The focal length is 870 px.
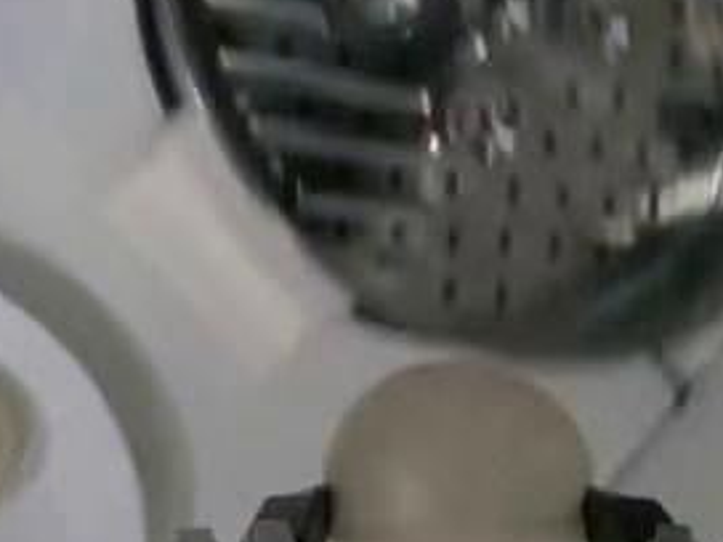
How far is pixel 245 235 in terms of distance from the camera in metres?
0.488

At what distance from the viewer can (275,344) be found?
495 millimetres

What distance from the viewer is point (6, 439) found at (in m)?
0.451

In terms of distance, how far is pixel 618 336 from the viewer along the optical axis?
1.250 ft

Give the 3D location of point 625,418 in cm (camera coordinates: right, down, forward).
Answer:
(17.5, 9.7, 56.1)

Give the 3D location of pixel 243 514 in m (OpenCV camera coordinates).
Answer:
(-0.066, 0.138, 0.494)

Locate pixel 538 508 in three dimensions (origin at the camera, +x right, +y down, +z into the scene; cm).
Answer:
(4.6, 6.2, 22.1)

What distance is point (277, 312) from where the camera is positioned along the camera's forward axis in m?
0.495

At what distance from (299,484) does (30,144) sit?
0.769 ft

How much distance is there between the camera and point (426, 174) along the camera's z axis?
0.366 metres

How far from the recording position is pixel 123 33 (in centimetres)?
46.7

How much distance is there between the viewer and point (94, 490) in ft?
1.513

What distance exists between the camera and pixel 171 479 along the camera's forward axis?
0.483 meters

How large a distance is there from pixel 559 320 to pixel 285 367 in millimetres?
178

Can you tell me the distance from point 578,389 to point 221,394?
0.225 m

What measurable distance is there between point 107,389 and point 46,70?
168mm
